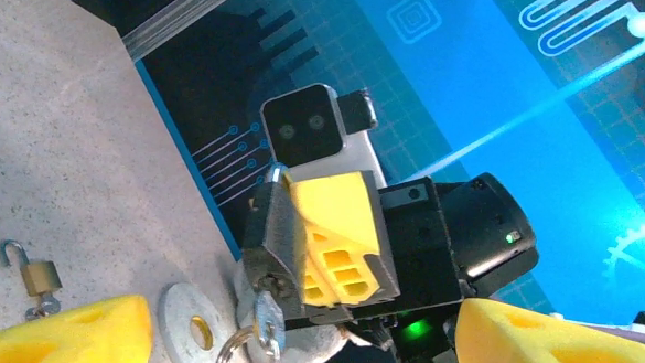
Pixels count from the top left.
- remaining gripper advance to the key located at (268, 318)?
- Looks like 1.6 centimetres.
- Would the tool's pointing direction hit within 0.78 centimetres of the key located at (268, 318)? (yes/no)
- No.
